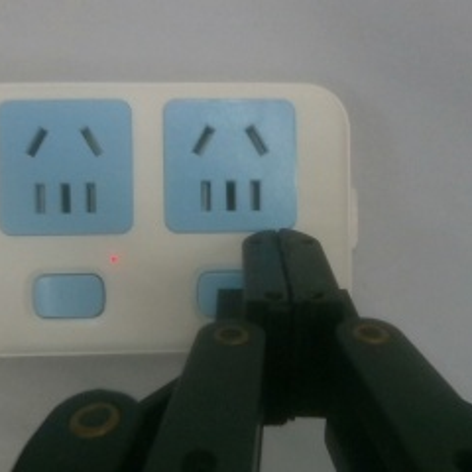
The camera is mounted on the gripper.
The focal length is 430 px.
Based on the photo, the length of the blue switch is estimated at 18 millimeters.
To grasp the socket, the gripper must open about 34 millimeters.
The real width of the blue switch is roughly 11 millimeters.
